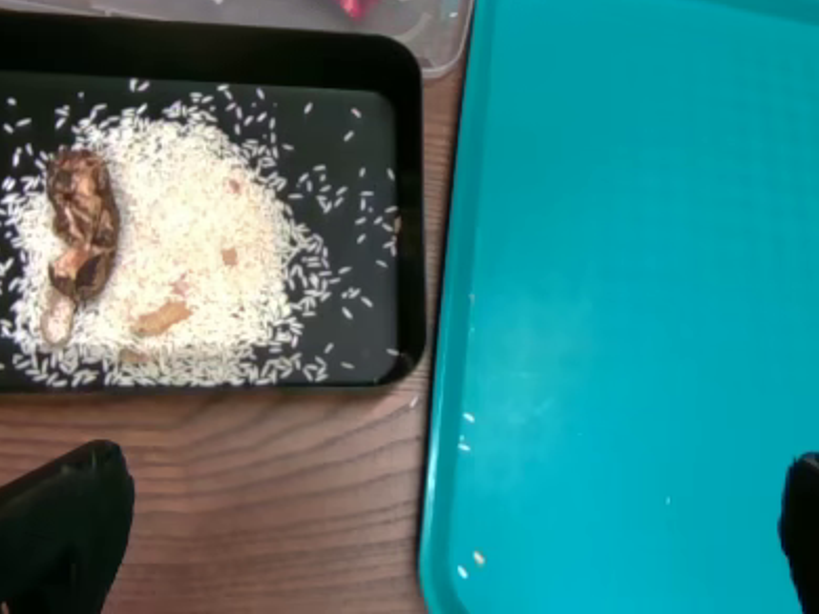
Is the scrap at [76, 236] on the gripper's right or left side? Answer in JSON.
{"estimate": "left"}
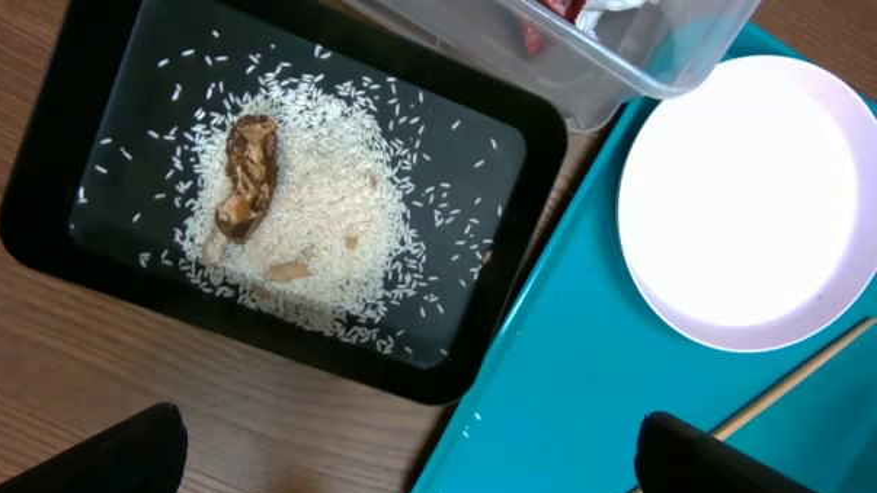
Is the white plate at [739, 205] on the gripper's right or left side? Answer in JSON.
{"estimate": "right"}
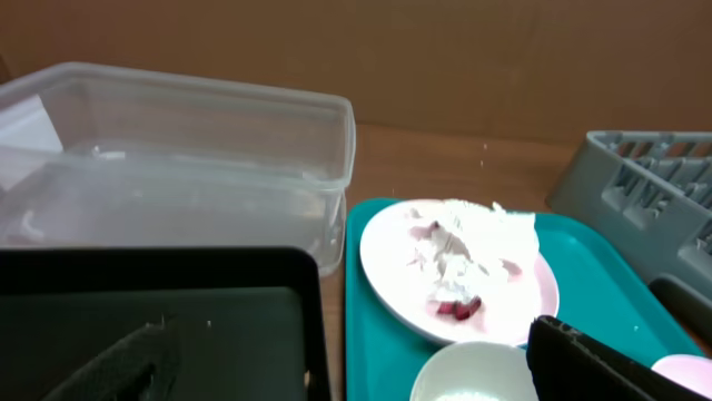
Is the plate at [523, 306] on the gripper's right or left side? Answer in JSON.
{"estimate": "right"}
